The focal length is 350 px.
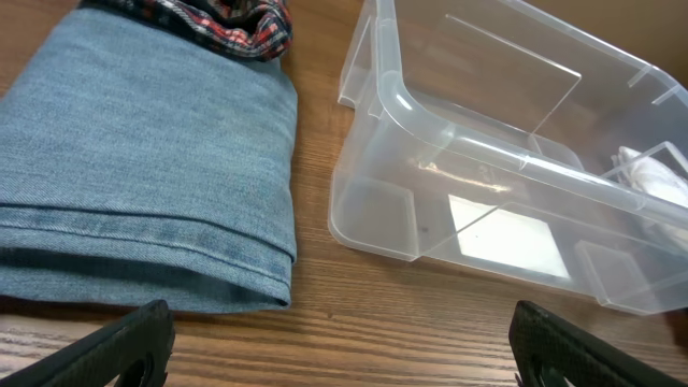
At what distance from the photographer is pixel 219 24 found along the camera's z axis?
274mm

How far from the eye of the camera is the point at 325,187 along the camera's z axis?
292 millimetres

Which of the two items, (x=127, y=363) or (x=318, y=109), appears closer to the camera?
(x=127, y=363)

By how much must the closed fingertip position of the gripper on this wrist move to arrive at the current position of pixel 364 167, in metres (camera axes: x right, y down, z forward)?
(0.012, -0.049, 0.104)

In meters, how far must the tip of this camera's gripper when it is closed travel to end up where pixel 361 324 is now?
0.148

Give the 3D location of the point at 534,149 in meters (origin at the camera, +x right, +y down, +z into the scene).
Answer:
(0.250, -0.058, 0.458)

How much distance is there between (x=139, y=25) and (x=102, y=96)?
0.078 meters

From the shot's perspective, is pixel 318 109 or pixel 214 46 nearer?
pixel 214 46

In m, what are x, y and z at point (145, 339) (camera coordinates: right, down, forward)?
(-0.048, 0.035, 0.082)

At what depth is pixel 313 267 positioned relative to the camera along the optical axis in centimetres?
24.4

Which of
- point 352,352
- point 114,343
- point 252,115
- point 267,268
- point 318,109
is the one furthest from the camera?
point 318,109

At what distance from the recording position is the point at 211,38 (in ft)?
0.851

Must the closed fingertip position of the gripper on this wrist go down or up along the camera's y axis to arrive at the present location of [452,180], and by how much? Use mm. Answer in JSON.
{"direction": "up", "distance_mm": 42}

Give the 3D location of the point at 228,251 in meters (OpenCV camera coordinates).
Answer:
(-0.060, 0.029, 0.178)

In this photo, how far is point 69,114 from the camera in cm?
18.9

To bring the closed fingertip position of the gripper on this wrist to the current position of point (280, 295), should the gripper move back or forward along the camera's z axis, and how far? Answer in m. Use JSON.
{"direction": "forward", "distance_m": 0.087}

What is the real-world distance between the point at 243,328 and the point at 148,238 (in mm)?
77

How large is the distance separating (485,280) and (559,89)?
0.275 meters

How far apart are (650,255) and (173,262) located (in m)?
0.315

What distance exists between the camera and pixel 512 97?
1.424 ft

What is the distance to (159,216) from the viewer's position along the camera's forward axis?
173 millimetres

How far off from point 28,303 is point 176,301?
0.070m

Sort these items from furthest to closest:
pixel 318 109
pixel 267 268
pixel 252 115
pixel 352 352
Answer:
pixel 318 109
pixel 252 115
pixel 352 352
pixel 267 268

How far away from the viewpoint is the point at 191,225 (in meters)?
0.175

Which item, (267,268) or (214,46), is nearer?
(267,268)

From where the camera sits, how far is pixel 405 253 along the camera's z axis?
0.270 m

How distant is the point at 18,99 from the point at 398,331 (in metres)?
0.262
